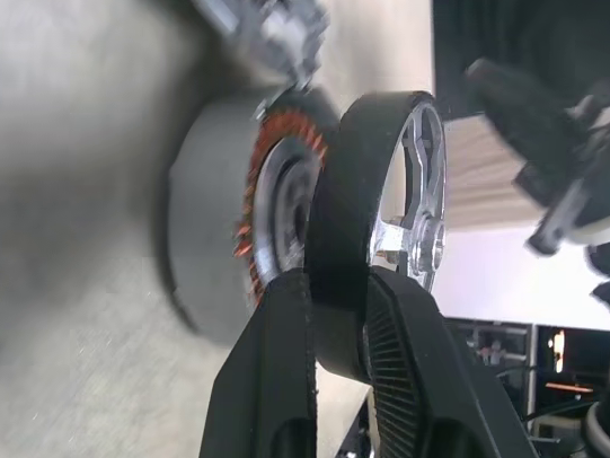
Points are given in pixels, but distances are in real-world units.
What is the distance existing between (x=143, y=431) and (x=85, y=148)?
0.075 meters

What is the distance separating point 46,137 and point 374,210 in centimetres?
7.1

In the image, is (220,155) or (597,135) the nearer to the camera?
(220,155)

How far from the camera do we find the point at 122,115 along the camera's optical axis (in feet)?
0.360

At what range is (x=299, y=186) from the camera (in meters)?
0.147

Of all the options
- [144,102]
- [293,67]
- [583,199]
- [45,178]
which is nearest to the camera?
[45,178]

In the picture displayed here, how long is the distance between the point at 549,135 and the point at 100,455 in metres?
0.238

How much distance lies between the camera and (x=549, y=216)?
226 millimetres

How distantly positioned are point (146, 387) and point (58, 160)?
0.206ft

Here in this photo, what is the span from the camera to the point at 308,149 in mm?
153

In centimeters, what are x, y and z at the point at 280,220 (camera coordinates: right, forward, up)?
(-0.8, 13.5, 0.2)

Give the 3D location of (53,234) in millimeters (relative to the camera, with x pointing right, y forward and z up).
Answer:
(-54, 93, -1)

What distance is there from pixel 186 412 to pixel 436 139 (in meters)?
0.122

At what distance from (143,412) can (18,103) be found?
8.1cm

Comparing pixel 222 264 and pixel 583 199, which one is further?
pixel 583 199

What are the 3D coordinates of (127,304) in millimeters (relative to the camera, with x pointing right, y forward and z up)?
(-45, 111, -19)

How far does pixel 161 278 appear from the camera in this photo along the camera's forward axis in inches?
4.81

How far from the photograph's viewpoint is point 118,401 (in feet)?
0.354

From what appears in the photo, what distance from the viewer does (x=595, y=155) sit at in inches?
8.53

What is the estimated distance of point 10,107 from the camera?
8.5 centimetres

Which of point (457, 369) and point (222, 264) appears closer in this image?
point (457, 369)

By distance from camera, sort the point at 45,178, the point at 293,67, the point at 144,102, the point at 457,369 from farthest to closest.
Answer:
the point at 293,67 → the point at 144,102 → the point at 45,178 → the point at 457,369

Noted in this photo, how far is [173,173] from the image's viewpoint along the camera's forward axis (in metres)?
0.122
